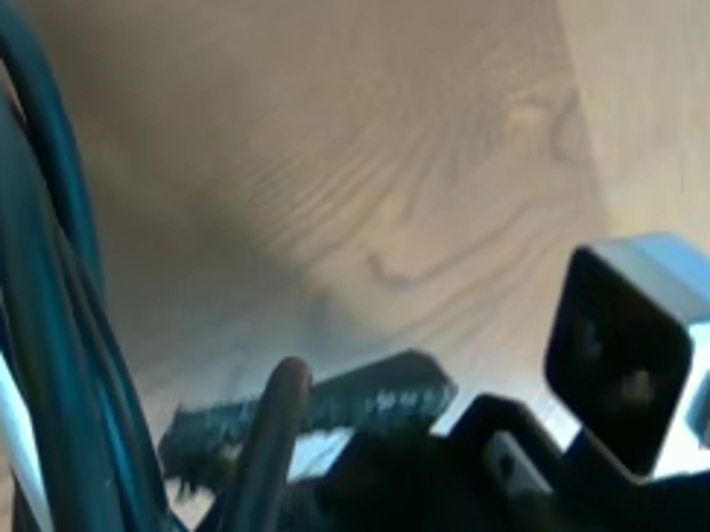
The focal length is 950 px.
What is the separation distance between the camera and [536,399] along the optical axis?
732 millimetres

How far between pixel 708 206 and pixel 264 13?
0.541 m

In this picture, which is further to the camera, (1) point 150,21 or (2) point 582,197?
(2) point 582,197

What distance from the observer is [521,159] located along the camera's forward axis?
2.482ft

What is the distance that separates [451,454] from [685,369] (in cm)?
7.5

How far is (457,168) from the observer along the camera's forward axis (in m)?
0.658

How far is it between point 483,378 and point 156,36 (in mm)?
346

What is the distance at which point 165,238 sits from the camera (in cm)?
39.8

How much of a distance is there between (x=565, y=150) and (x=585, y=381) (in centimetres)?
63.6

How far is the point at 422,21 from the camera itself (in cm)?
63.4

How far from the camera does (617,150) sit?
0.903 metres

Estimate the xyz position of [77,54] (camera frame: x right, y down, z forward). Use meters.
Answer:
(-0.109, -0.084, 0.364)

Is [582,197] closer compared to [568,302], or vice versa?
[568,302]

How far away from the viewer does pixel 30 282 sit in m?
0.078

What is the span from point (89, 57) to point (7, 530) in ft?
0.612

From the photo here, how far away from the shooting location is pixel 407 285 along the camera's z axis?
580 millimetres

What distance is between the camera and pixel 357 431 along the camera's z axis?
245 millimetres

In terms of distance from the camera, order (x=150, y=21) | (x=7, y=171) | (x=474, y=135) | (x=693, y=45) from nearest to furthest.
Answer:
1. (x=7, y=171)
2. (x=150, y=21)
3. (x=474, y=135)
4. (x=693, y=45)

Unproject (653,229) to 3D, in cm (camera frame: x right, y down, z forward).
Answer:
(25.7, -3.1, 91.8)

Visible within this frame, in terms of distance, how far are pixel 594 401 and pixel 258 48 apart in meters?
0.301

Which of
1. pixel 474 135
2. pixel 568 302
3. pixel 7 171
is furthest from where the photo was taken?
pixel 474 135

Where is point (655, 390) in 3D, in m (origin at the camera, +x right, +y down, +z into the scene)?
(0.060, 0.026, 0.210)
